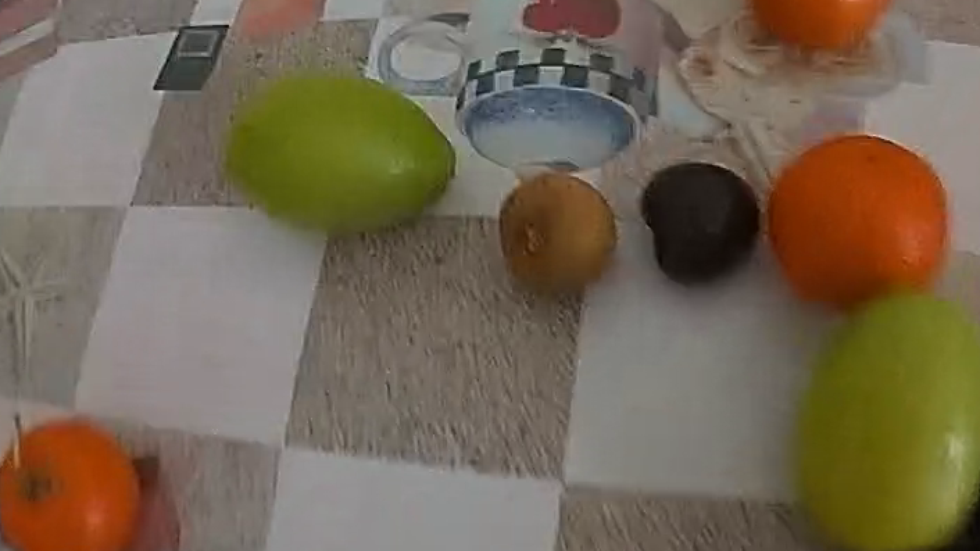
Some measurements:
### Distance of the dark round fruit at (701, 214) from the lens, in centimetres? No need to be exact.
Depth: 18cm.

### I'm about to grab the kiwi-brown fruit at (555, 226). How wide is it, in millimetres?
25mm wide.

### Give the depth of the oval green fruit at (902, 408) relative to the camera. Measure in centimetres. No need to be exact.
It's about 14cm away.

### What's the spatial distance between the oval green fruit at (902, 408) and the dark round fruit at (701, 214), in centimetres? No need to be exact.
Roughly 6cm in a straight line.

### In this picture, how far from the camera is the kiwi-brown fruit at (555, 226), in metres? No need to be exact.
0.18m, roughly.

